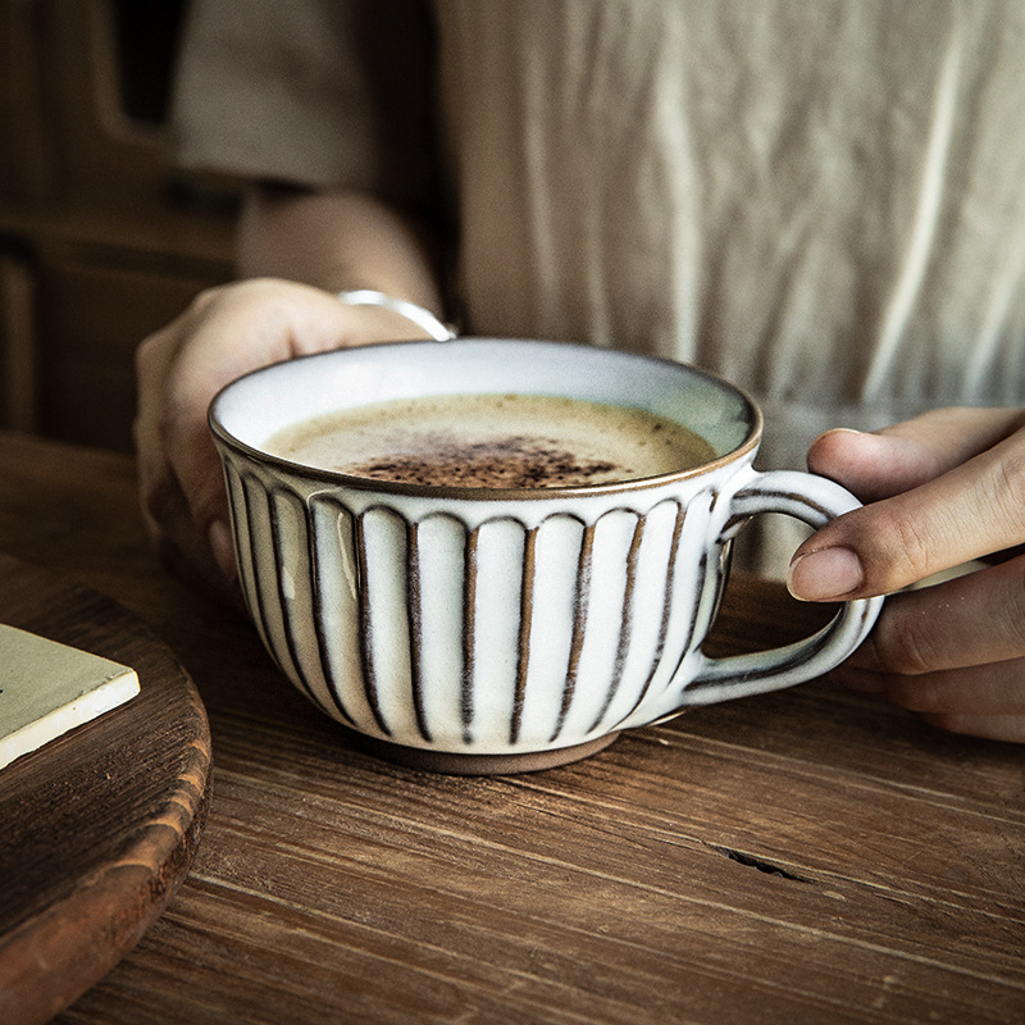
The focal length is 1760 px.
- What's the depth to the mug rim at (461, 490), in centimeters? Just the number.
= 32.3
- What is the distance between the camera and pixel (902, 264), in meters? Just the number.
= 0.513
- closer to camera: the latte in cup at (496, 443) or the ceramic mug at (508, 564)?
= ceramic mug
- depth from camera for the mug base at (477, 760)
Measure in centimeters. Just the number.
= 36.4
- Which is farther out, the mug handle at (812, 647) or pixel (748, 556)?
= pixel (748, 556)
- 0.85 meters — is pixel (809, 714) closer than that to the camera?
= yes
